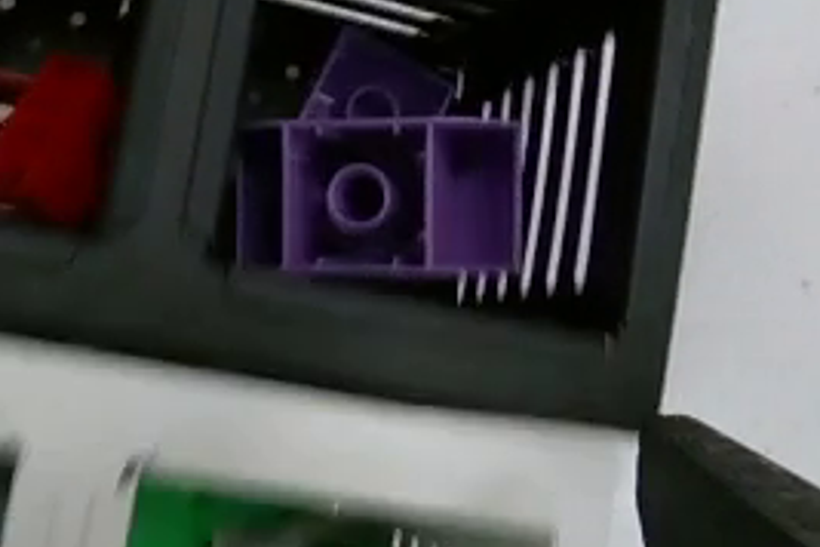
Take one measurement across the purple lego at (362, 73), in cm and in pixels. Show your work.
Physical size ≈ 3.1 cm
Edge pixels: (320, 73), (440, 73)
Size in pixels = 440 - 320 = 120 px
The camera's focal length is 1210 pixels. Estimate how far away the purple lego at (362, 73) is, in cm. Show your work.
Distance from the camera = focal length · physical size / size in pixels = 1210 · 3.1 / 120 = 31.3 cm
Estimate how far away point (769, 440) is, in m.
0.367
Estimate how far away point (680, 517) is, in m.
0.133
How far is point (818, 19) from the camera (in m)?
0.378
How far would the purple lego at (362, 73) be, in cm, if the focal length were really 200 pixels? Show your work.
Distance from the camera = focal length · physical size / size in pixels = 200 · 3.1 / 120 = 5.2 cm
